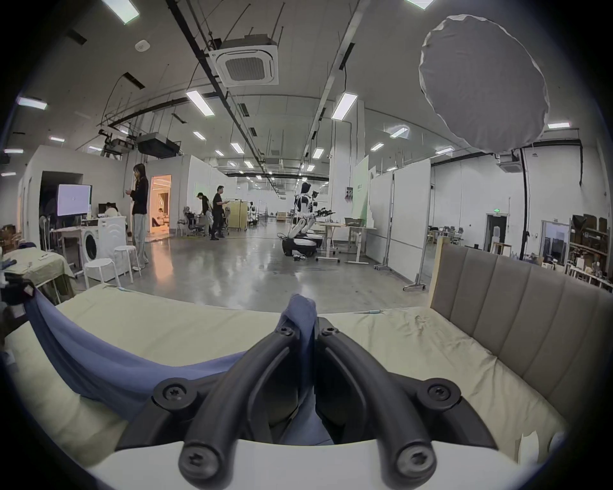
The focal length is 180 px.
Checking the spot at pixel (336,183) against the spot at pixel (364,169), the one with less depth is the spot at pixel (364,169).
From the spot at pixel (317,157) to the spot at pixel (181,219) it is 5.95 meters.
The picture puts the spot at pixel (317,157) at a depth of 6.99 meters.
The spot at pixel (301,98) has a depth from the camera of 5.16 meters.
Going straight from the spot at pixel (368,208) to the spot at pixel (301,98) covers 5.10 meters.
Judging by eye, the spot at pixel (181,219) is 5.74 meters from the camera.
From where the picture was taken, the spot at pixel (203,268) is about 2.73 meters away.
Going straight from the spot at pixel (364,169) to the spot at pixel (203,268) covers 3.58 meters.
